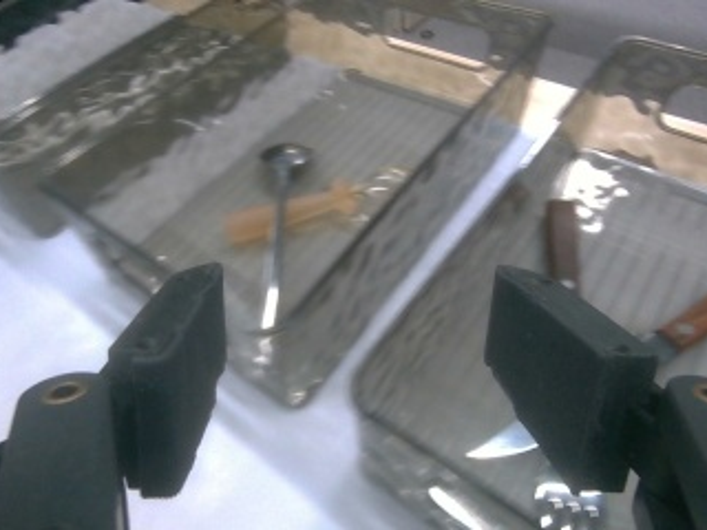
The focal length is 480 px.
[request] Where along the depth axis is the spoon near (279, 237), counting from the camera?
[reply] The estimated depth of the spoon near (279, 237) from the camera is 10.5 inches.
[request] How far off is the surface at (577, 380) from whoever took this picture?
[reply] From the lens, the surface at (577, 380) is about 2.9 inches away.
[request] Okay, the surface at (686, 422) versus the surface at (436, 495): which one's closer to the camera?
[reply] Comparing the surface at (686, 422) and the surface at (436, 495), the smaller distance from the camera belongs to the surface at (686, 422).
